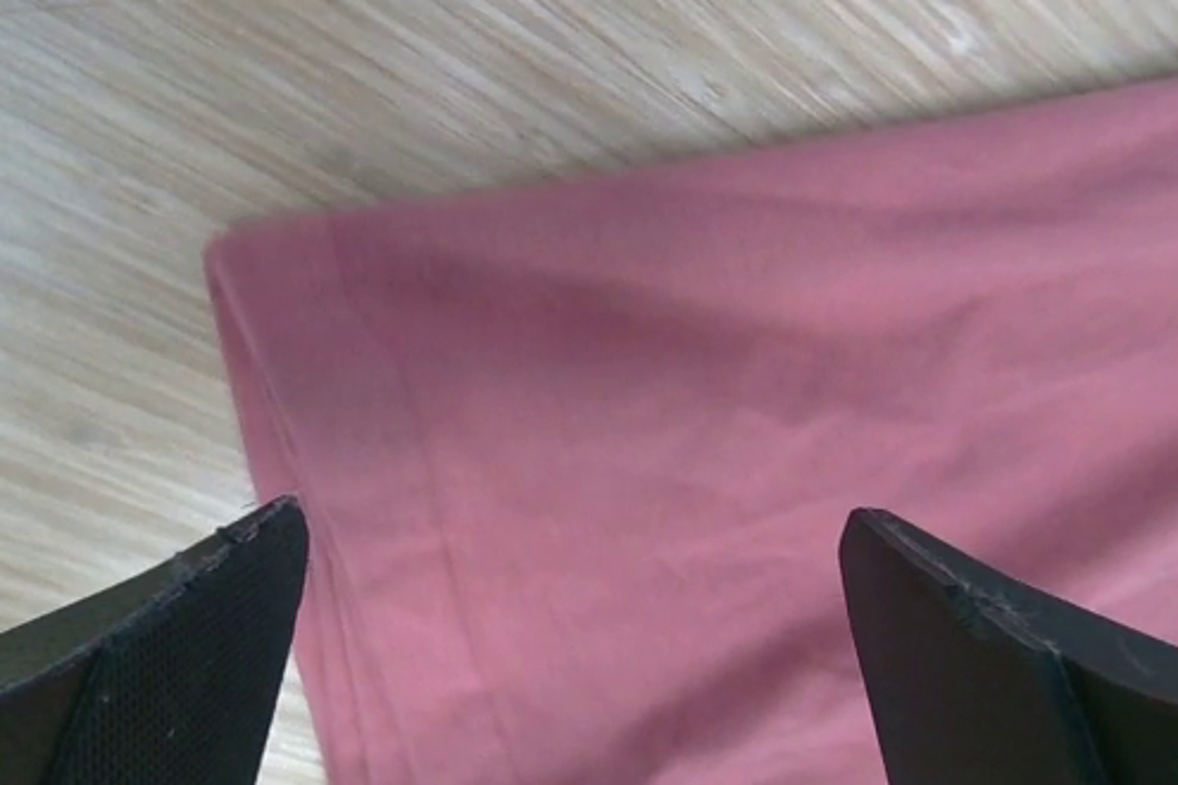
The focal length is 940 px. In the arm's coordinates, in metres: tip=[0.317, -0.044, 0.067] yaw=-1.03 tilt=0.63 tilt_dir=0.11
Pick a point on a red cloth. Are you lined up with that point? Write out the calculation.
Red cloth: pixel (581, 419)
Spot straight below the gripper: (507, 421)
Error right in the image ~ 0.016 m
Error up in the image ~ -0.001 m
Image right, in the arm's axes = (cos(yaw), sin(yaw)) = (cos(-1.03), sin(-1.03)) = (0.515, -0.857)
Image up, in the arm's axes = (-sin(yaw), cos(yaw)) = (0.857, 0.515)
Move = error right * image right + error up * image up = 0.016 * (0.515, -0.857) + (-0.001) * (0.857, 0.515) = (0.007, -0.014) m
Target = tip + move = (0.317, -0.044) + (0.007, -0.014) = (0.324, -0.058) m
Distance to move = sqrt(0.007**2 + (-0.014)**2) = 0.016 m
Lined up (within 0.02 m)? 0.016 < 0.02, so yes
